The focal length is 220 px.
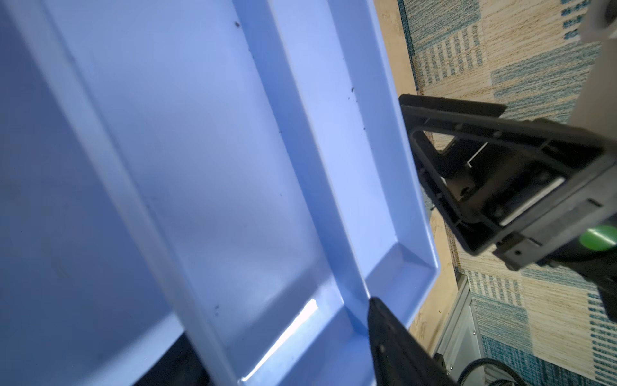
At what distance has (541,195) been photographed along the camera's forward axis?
0.316 ft

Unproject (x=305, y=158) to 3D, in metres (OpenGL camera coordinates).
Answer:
(0.004, 0.012, -0.100)

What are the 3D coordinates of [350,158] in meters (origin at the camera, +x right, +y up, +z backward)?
(0.029, 0.014, -0.118)

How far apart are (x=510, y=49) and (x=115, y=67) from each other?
0.535 m

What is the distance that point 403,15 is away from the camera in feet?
1.473

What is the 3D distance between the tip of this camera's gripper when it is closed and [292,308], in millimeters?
12

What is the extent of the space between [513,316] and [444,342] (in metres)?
0.205

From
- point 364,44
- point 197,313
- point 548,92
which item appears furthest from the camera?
point 548,92

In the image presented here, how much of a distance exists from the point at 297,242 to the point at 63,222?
0.300 ft

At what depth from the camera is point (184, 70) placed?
0.254 feet

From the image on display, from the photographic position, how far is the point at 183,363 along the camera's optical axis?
62mm

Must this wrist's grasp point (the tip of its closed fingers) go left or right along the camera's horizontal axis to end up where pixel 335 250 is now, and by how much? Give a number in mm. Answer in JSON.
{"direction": "right", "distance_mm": 21}

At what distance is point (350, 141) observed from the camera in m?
0.118

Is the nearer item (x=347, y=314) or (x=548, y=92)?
(x=347, y=314)

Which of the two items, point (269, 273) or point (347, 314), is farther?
point (347, 314)

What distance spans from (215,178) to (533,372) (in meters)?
0.854

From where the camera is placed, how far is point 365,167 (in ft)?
0.411

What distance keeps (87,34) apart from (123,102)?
1.9cm

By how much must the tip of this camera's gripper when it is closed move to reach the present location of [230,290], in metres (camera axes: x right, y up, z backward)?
(-0.027, 0.011, 0.004)

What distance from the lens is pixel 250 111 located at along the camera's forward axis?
92 mm

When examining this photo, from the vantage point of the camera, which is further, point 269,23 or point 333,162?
point 333,162

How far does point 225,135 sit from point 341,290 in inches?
3.82

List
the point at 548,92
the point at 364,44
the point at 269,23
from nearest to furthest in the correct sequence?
the point at 269,23 → the point at 364,44 → the point at 548,92

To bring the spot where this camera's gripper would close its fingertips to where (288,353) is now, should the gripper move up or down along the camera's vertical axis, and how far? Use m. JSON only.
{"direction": "down", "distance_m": 0.024}

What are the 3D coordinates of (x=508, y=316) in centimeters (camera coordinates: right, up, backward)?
(50.6, -28.8, -51.3)

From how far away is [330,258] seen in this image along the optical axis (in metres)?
0.116

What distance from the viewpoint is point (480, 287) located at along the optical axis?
535 mm
